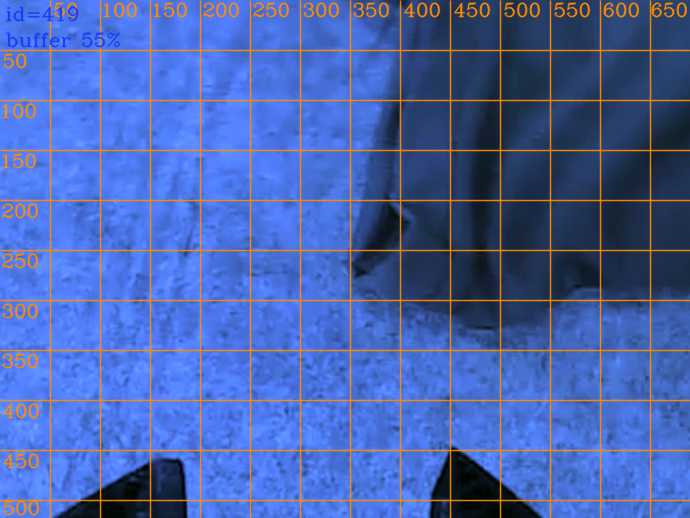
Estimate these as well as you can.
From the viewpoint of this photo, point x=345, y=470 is 20.9 cm away.
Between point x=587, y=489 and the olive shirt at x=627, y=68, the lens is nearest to the olive shirt at x=627, y=68.
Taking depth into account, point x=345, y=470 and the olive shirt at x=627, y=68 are 9.7 cm apart.
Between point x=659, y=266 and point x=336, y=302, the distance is 6.2 cm.
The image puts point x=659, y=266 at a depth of 19.2 cm.
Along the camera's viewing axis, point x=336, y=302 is 20.4 cm out.
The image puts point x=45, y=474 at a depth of 20.8 cm.
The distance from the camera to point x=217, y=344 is 20.5 cm.
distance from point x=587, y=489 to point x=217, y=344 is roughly 8.4 cm
